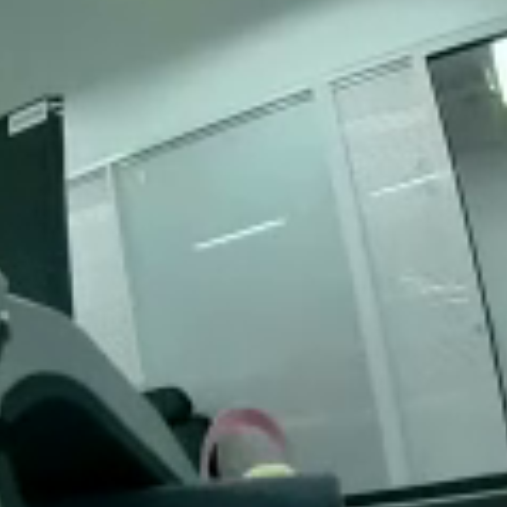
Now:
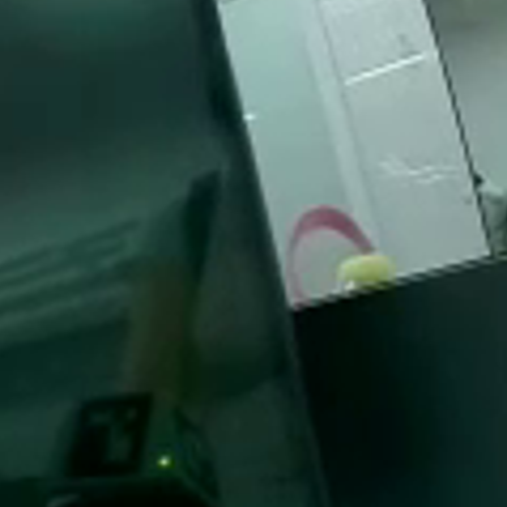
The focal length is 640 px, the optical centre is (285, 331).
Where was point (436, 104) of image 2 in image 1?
[451, 225]
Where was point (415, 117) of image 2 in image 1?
[431, 234]
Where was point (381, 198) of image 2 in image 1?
[391, 313]
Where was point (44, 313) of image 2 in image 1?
out of view
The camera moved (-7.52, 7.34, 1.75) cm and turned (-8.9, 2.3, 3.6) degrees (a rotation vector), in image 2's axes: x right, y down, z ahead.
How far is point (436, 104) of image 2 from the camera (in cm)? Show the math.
In image 1: (451, 225)
Lens distortion: too large to triangulate
Depth ~ 248.0 cm
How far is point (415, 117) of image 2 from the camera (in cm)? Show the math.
In image 1: (431, 234)
Lens distortion: too large to triangulate
Depth ~ 251.5 cm
